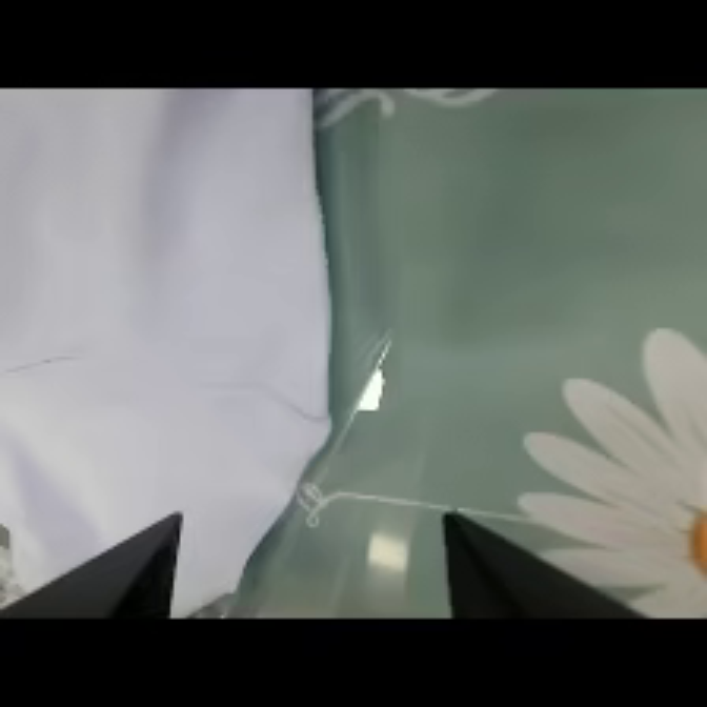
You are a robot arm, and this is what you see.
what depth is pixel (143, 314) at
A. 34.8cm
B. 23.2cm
B.
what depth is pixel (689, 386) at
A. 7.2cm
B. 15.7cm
B.
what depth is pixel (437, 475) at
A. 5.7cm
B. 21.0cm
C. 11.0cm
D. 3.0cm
B.
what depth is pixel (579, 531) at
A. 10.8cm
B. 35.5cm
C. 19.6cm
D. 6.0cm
C.
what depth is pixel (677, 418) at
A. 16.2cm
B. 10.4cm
A.
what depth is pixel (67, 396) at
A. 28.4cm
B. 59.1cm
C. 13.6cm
A.
